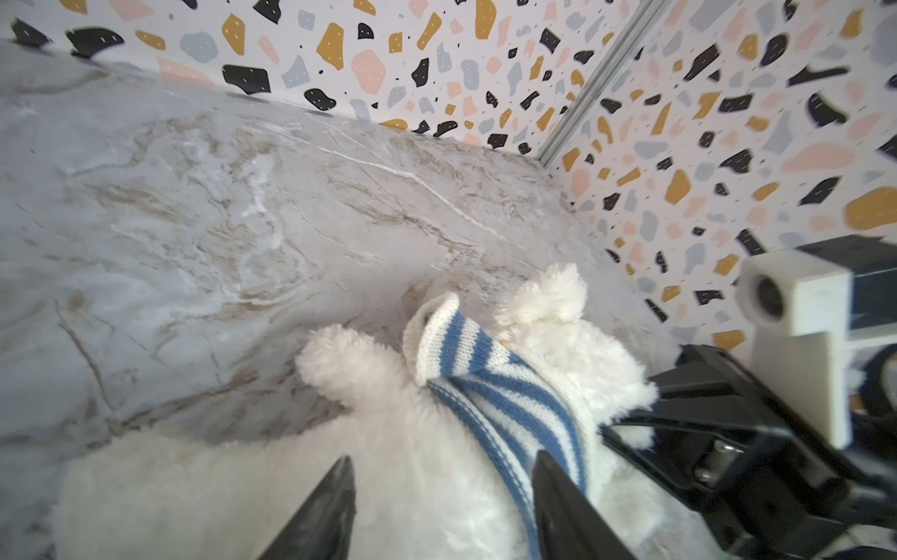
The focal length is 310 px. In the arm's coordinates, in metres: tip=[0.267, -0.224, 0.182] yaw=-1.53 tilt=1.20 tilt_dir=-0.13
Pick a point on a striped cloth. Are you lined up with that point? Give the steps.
Striped cloth: pixel (509, 403)
Where the gripper would land, going straight down: (334, 536)
Gap right in the picture ≈ 0.048 m
Gap up in the picture ≈ 0.038 m
Picture right, in the arm's axes = (cos(yaw), sin(yaw)) = (cos(-1.53), sin(-1.53)) = (0.041, -0.999)
Picture up, in the arm's axes = (-sin(yaw), cos(yaw)) = (0.999, 0.041)
Move = gap right × picture right + gap up × picture up = 0.048 × (0.041, -0.999) + 0.038 × (0.999, 0.041) = (0.040, -0.046) m
New position = tip + move = (0.267, -0.224) + (0.040, -0.046) = (0.307, -0.270) m
Distance to move = √(0.040² + (-0.046)²) = 0.061 m
Lined up (within 0.02 m)? 0.061 ≥ 0.02, so no
